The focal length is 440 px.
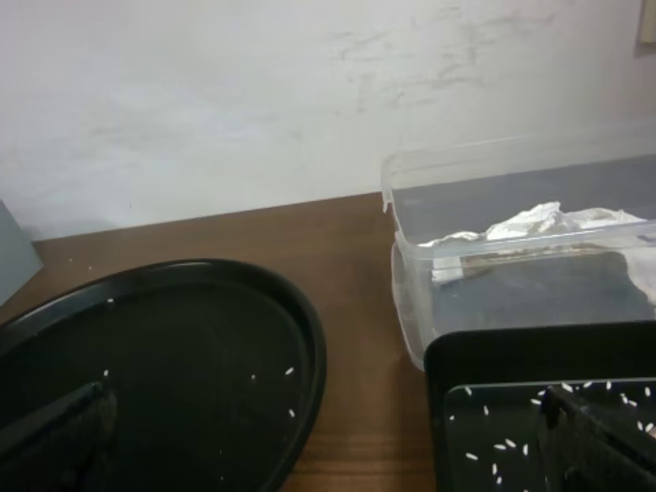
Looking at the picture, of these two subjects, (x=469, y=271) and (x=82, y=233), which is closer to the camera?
(x=469, y=271)

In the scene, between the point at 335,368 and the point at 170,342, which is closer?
the point at 335,368

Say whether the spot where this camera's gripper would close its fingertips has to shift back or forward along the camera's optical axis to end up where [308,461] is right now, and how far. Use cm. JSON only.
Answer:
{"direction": "forward", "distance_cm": 18.1}

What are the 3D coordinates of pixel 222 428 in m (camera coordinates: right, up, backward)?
(-0.073, -0.126, -0.305)

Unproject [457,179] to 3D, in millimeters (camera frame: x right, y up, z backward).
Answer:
(125, 64, -431)

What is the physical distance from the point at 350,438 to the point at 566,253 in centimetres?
17.7

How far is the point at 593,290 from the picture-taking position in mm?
298

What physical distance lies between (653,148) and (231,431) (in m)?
0.453

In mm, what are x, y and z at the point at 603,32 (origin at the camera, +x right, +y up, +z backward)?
(311, 242, -499)

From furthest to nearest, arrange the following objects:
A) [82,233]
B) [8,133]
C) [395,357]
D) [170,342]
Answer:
1. [82,233]
2. [8,133]
3. [170,342]
4. [395,357]

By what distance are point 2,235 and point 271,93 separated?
1.235 ft

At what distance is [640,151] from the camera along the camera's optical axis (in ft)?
1.392

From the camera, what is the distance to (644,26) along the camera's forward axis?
1.621 feet

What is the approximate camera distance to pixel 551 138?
0.419m

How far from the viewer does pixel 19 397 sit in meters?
0.368

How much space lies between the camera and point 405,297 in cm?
38.3

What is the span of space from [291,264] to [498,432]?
0.280 meters

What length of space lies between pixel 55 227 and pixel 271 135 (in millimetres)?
374

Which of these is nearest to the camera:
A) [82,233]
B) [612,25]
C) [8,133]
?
[612,25]

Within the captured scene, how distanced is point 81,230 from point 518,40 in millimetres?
656

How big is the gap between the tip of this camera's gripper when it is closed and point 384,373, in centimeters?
24.5

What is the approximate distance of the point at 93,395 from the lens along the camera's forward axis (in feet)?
0.284

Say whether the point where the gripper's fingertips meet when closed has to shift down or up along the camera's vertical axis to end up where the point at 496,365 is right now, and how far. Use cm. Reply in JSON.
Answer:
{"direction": "down", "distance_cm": 4.4}

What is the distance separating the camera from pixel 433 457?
0.253 meters

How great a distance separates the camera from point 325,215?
58.3 centimetres

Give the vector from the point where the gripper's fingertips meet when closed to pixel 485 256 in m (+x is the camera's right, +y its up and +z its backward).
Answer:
(0.094, 0.029, -0.166)

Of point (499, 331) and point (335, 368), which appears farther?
point (335, 368)
